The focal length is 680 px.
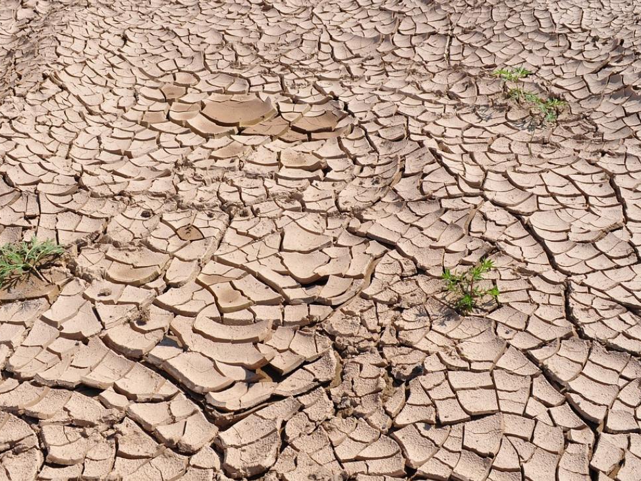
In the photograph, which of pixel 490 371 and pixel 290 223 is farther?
pixel 290 223

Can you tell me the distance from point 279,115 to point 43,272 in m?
1.67

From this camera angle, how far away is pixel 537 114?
153 inches

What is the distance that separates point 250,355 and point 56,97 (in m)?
2.35

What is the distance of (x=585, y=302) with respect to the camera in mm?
2727

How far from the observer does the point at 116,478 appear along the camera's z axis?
2197 millimetres

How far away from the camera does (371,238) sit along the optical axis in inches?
123

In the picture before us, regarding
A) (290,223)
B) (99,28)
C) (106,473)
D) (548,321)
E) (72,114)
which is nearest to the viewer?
(106,473)

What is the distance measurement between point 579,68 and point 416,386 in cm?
271

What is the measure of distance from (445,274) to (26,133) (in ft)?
8.03

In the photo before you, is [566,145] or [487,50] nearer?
[566,145]

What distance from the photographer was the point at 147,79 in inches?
173

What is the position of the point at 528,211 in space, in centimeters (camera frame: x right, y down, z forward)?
(100, -14, 322)

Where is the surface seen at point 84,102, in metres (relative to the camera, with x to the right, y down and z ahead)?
(-1.42, -0.83, 4.10)

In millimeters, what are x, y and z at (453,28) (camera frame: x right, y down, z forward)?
(933, -1484, 4718)

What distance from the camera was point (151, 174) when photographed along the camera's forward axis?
3.56 m

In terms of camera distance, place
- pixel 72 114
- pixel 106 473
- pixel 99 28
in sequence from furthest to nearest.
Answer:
pixel 99 28
pixel 72 114
pixel 106 473

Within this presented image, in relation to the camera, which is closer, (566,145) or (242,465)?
(242,465)

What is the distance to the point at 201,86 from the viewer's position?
169 inches

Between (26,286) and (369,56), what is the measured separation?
8.82 ft

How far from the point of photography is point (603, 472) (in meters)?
2.14

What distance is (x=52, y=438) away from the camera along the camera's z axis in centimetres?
230

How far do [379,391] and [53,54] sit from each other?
328 cm
